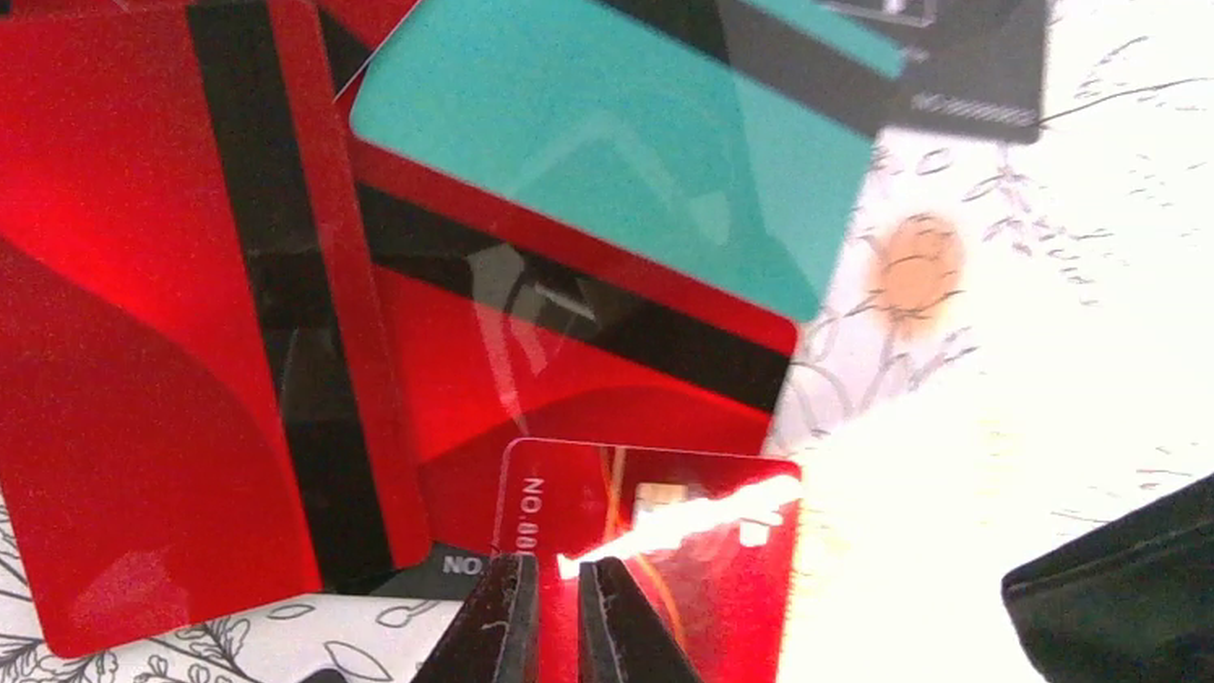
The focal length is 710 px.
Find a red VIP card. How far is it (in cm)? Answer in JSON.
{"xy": [132, 184], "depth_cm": 9.6}
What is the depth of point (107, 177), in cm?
9.5
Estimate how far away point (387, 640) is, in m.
0.11
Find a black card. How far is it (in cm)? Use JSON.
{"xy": [953, 2], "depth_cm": 13.1}
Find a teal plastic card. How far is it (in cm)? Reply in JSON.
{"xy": [633, 90], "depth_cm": 11.6}
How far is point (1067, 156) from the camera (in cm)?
13.9
